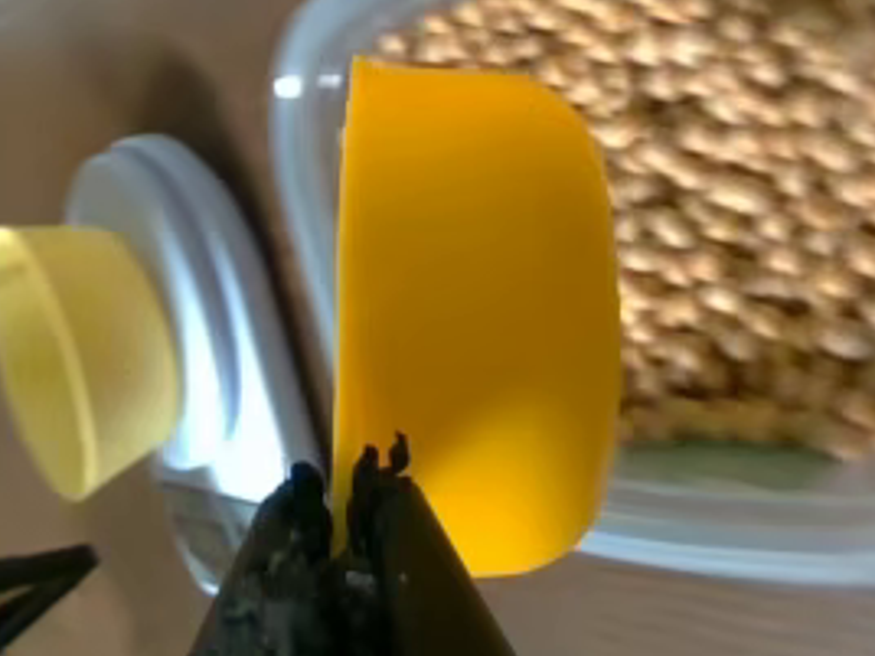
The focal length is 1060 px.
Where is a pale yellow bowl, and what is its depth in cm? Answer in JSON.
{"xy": [76, 321], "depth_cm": 40.2}
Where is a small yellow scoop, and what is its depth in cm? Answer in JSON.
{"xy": [475, 259], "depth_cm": 11.3}
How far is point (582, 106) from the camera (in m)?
0.209
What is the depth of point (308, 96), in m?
0.243
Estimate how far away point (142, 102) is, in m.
0.504
